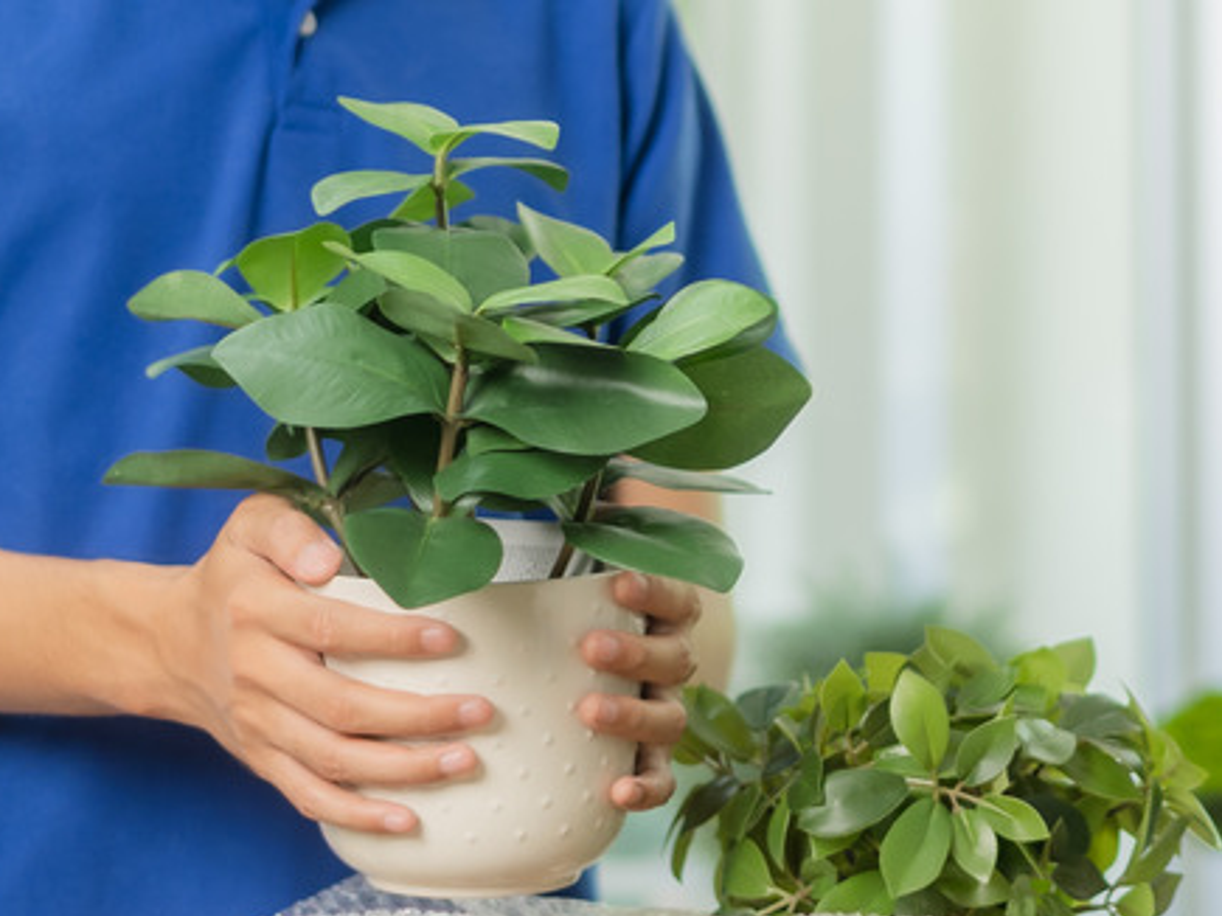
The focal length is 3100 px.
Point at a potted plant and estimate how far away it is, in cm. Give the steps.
Pixel: (484, 453)
Opposite edges: (411, 105), (568, 880)
Apparent size = √((568 - 411)² + (880 - 105)²) = 791 px
Real size ≈ 29.3 cm
Distance = focal length × real size / apparent size = 3100 × 29.3 / 791 = 114.8 cm
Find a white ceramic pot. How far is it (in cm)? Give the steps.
Pixel: (515, 751)
Opposite edges: (470, 894), (540, 526)
Apparent size = √((540 - 470)² + (894 - 526)²) = 375 px
Real size ≈ 14.1 cm
Distance = focal length × real size / apparent size = 3100 × 14.1 / 375 = 116.6 cm
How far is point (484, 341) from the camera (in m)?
1.11
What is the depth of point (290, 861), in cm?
149.7
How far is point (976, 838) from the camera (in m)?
1.19
